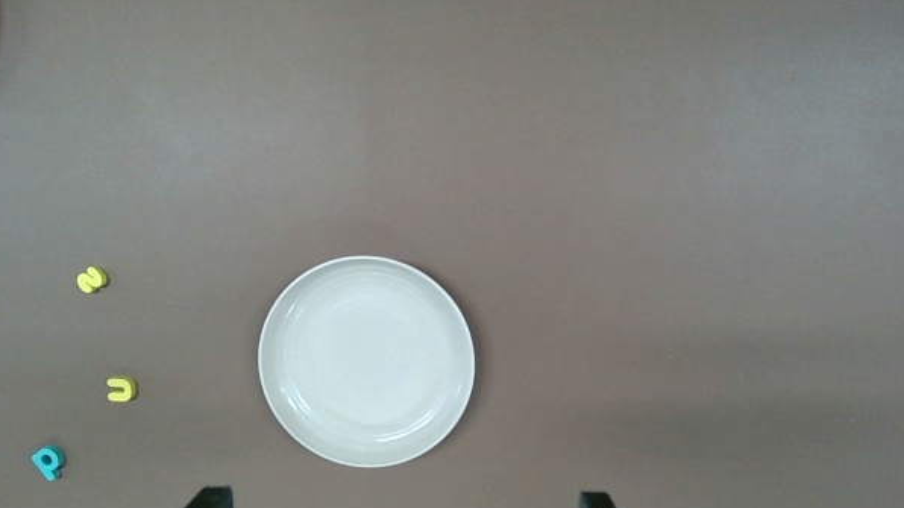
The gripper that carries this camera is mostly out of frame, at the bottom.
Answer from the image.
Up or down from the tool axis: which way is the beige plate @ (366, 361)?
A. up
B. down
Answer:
B.
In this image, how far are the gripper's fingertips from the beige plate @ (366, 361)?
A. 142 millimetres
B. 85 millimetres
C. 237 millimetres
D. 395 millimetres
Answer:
D.
